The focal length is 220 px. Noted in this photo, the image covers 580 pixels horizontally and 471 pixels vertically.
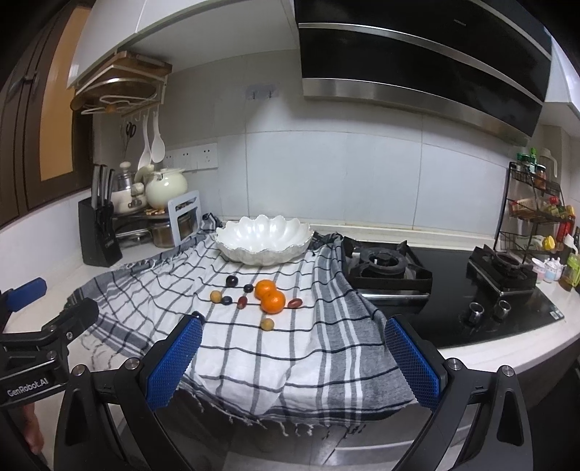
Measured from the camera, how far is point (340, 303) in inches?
16.14

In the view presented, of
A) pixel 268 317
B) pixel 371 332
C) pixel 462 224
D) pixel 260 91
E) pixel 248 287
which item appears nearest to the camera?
pixel 371 332

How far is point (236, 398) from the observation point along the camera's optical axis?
260 mm

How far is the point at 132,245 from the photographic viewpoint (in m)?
0.709

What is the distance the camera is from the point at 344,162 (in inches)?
26.39

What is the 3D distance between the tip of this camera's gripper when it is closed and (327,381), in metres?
0.208

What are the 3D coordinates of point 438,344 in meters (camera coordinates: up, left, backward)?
(-0.170, -0.257, -0.310)

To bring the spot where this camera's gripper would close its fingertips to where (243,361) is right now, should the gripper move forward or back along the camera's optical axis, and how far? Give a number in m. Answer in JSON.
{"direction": "forward", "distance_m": 0.174}

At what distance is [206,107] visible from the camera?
63.7cm

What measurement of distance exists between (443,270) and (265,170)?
646mm

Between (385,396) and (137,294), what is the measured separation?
54.6 cm

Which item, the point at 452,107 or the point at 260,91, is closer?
the point at 452,107

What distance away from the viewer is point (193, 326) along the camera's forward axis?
10.2 cm

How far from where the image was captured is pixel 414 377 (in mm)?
75

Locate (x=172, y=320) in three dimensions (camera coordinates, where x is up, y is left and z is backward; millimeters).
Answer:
(-139, 237, -375)

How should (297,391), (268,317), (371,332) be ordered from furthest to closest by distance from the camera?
(268,317) > (371,332) > (297,391)

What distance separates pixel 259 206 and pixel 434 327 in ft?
2.139

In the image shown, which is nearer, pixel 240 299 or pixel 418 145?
pixel 240 299

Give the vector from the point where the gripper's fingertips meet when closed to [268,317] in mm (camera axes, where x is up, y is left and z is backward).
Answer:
(-91, 48, -272)

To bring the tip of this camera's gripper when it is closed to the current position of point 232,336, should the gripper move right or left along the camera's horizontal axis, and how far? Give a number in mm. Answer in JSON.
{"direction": "left", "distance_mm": 106}

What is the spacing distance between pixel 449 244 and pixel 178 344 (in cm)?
89.1

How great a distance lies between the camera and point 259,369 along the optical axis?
11.49 inches

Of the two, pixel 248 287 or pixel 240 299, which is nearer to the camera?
pixel 240 299

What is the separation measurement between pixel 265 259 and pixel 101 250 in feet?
1.782

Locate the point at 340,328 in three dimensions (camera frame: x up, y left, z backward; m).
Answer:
(-0.135, -0.080, -0.360)

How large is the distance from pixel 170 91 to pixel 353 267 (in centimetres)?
91.7

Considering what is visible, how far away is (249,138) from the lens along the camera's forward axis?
0.675m
